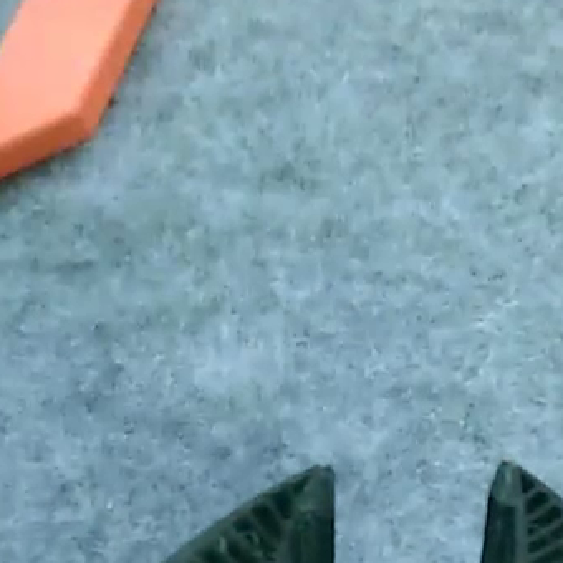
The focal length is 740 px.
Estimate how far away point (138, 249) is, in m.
0.162
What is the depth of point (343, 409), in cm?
15.1
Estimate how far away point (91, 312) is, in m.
0.159
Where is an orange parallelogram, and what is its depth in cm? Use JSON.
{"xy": [53, 63], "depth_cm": 16.5}
